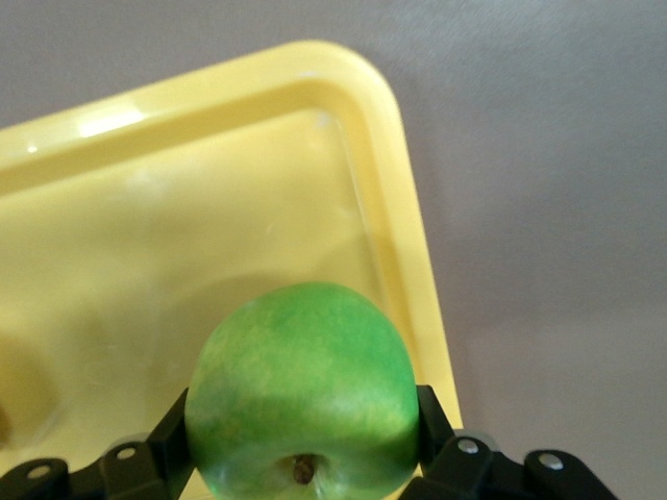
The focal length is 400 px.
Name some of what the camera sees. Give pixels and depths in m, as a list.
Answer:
- apple (302,391): 0.111 m
- tray (401,229): 0.174 m

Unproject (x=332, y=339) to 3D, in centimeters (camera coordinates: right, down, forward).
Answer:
(-0.1, 2.6, 12.1)

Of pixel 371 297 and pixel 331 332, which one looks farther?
pixel 371 297

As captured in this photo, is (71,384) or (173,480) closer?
(173,480)

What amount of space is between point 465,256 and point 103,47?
0.199m

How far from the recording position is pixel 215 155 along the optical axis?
7.48 inches

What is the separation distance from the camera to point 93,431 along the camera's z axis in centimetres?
24.0

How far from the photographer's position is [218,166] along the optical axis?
0.629 ft

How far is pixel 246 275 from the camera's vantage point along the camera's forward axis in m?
0.209

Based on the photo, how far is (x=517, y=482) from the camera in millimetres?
100

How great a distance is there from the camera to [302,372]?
113 mm

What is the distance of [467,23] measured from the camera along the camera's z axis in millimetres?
177

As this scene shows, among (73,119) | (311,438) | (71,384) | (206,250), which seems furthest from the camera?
(71,384)

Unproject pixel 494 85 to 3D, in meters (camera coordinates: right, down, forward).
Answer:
(0.073, -0.077, 0.186)

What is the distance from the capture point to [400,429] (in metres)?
0.118

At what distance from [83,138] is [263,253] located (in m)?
0.092

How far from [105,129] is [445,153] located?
5.91 inches

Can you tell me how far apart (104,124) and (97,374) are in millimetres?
145
